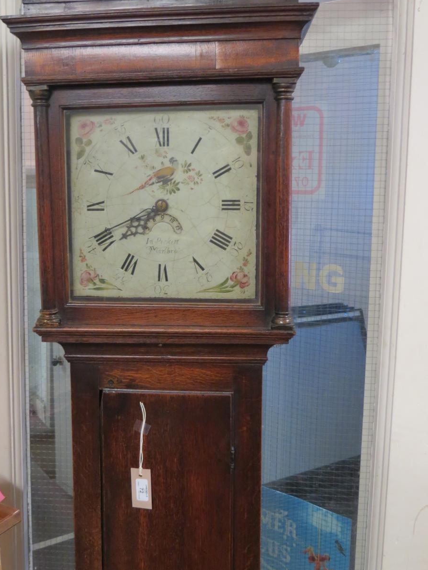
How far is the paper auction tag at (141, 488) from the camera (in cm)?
95.8
